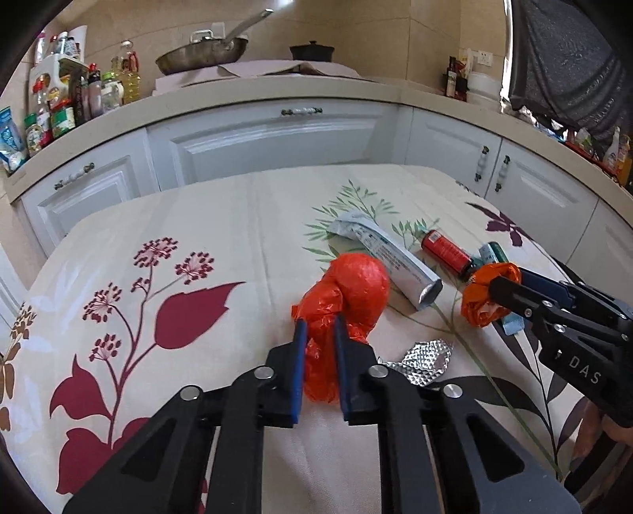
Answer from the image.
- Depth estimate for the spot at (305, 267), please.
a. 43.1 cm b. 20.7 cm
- b
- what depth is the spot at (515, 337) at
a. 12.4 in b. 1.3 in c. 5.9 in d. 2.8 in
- c
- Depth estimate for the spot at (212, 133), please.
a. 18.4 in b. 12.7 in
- a
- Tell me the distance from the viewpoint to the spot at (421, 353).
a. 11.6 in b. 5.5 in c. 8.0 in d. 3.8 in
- b
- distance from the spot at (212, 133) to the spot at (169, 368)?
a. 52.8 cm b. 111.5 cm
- a
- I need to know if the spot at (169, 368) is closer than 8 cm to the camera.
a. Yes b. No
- b
